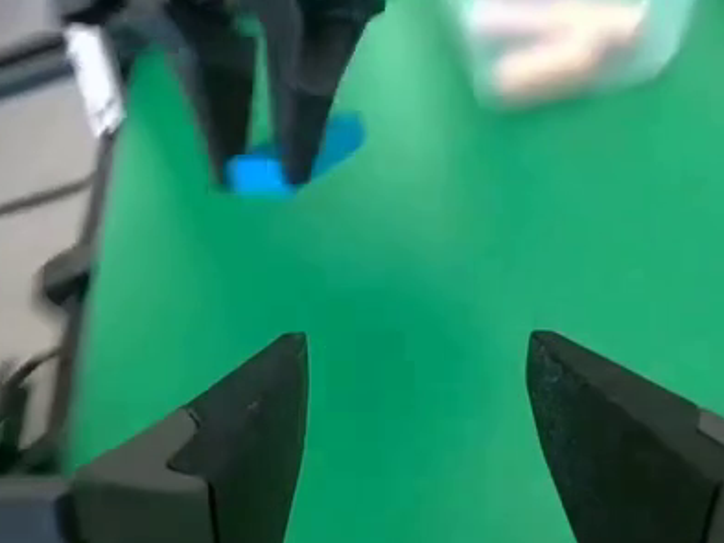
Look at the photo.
**Question:** Could you work out the distance between the point at 4,442 and the point at 408,240, in meters? Leave out the unit.
**Answer:** 0.211

**Question:** Check whether the distance from the camera to the point at 4,442 exceeds 0.13 m. (yes/no)
**Answer:** yes

**Question:** Distance from the point at 373,150 to the point at 23,258, in meters? Leave out the unit.
**Answer:** 1.621

**Question:** At what distance from the camera does the point at 69,135 appear, in meters? Leave out the unit.
**Answer:** 2.044

**Question:** Give me the depth of the point at 546,258. [meters] Leave out the unit.
**Answer:** 0.295

**Question:** Give the 3D distance separating the point at 546,258 and the point at 69,135. [meters] Leave out the unit.
**Answer:** 2.126

**Question:** By how much does the camera's distance to the point at 23,258 exceed its distance to the point at 350,398, in meters? Leave out the unit.
**Answer:** 1.405

